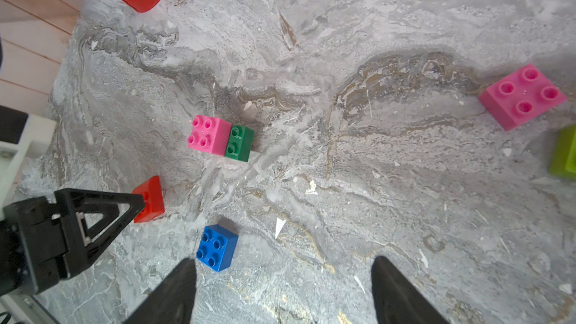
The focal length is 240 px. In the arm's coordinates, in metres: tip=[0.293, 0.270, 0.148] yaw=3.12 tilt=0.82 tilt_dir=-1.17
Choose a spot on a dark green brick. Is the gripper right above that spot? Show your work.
Dark green brick: pixel (240, 138)
Going straight down, the gripper lands at: (349, 235)
Offset right in the picture ≈ -0.094 m
Offset up in the picture ≈ 0.083 m
Picture right, in the arm's axes = (cos(yaw), sin(yaw)) = (cos(3.12), sin(3.12)) = (-1.000, 0.022)
Picture up, in the arm's axes = (-sin(yaw), cos(yaw)) = (-0.022, -1.000)
Move = offset right * picture right + offset up * picture up = -0.094 * (-1.000, 0.022) + 0.083 * (-0.022, -1.000) = (0.092, -0.085) m
Target = tip + move = (0.293, 0.270) + (0.092, -0.085) = (0.385, 0.185) m
Length of the move = sqrt(0.092^2 + (-0.085)^2) = 0.125 m
Lined up (within 0.02 m)? 0.125 >= 0.02, so no
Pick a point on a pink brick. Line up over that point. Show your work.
Pink brick: pixel (524, 94)
Going straight down, the gripper lands at: (349, 235)
Offset right in the picture ≈ 0.134 m
Offset up in the picture ≈ 0.097 m
Picture right, in the arm's axes = (cos(yaw), sin(yaw)) = (cos(3.12), sin(3.12)) = (-1.000, 0.022)
Picture up, in the arm's axes = (-sin(yaw), cos(yaw)) = (-0.022, -1.000)
Move = offset right * picture right + offset up * picture up = 0.134 * (-1.000, 0.022) + 0.097 * (-0.022, -1.000) = (-0.136, -0.094) m
Target = tip + move = (0.293, 0.270) + (-0.136, -0.094) = (0.157, 0.176) m
Length of the move = sqrt((-0.136)^2 + (-0.094)^2) = 0.165 m
Lined up before moving (within 0.02 m)? 0.165 >= 0.02, so no
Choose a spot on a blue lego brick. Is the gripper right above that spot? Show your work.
Blue lego brick: pixel (217, 246)
Going straight down, the gripper lands at: (349, 235)
Offset right in the picture ≈ -0.128 m
Offset up in the picture ≈ -0.014 m
Picture right, in the arm's axes = (cos(yaw), sin(yaw)) = (cos(3.12), sin(3.12)) = (-1.000, 0.022)
Picture up, in the arm's axes = (-sin(yaw), cos(yaw)) = (-0.022, -1.000)
Move = offset right * picture right + offset up * picture up = -0.128 * (-1.000, 0.022) + (-0.014) * (-0.022, -1.000) = (0.128, 0.011) m
Target = tip + move = (0.293, 0.270) + (0.128, 0.011) = (0.421, 0.281) m
Length of the move = sqrt(0.128^2 + 0.011^2) = 0.128 m
Lined up (within 0.02 m)? 0.128 >= 0.02, so no
